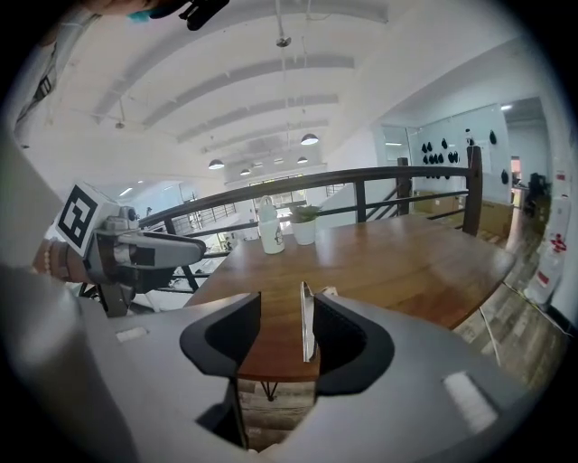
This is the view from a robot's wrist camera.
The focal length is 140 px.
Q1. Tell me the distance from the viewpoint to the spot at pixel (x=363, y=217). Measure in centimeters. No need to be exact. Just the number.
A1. 79

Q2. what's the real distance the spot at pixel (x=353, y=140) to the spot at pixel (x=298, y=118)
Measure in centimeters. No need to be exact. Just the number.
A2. 199

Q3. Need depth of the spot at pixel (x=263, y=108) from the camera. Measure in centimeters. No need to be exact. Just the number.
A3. 318

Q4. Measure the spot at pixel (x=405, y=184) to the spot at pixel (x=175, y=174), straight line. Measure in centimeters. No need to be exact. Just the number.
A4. 643

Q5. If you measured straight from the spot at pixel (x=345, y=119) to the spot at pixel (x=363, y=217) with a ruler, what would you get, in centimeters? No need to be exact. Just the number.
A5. 420

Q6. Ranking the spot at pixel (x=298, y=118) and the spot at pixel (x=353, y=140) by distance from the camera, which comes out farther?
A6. spot at pixel (x=298, y=118)

